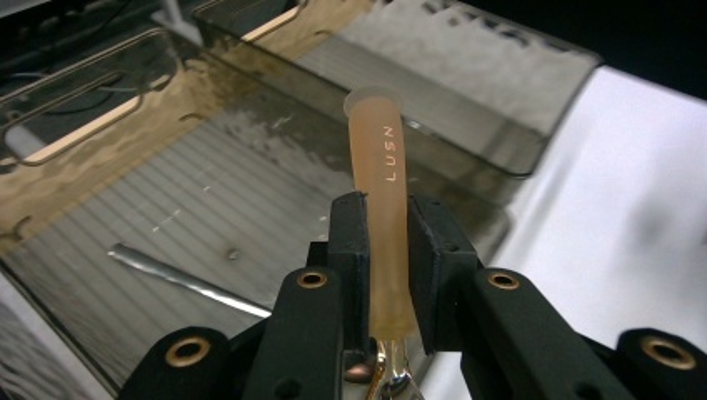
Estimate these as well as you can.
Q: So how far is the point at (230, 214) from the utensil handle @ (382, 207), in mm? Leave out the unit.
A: 182
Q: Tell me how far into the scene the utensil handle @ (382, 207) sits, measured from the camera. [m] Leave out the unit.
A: 0.091
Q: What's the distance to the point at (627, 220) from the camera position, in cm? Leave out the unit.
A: 26.7
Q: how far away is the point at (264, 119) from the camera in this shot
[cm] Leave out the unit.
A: 24.7
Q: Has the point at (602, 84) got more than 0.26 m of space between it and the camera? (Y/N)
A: Y.
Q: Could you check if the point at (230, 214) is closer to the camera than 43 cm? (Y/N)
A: Y.
